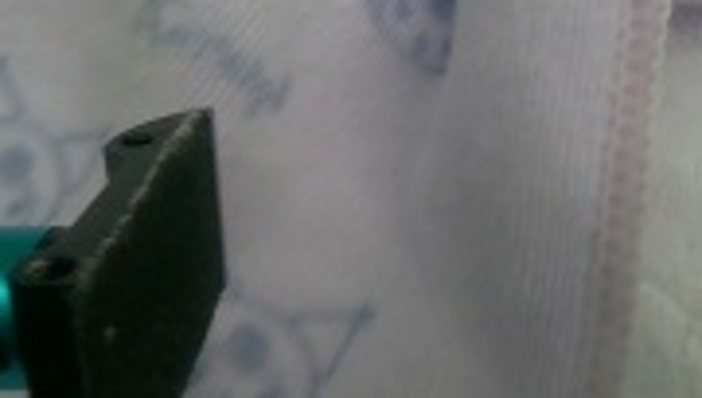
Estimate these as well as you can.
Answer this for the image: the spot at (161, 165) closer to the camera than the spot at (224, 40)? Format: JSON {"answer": true}
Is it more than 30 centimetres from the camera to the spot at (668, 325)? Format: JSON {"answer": false}
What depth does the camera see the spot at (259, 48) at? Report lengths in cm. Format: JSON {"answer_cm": 11.7}
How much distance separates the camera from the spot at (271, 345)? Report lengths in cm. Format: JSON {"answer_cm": 10.1}
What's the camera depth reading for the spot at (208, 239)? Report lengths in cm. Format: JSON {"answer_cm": 9.9}
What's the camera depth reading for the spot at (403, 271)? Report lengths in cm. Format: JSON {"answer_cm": 10.5}
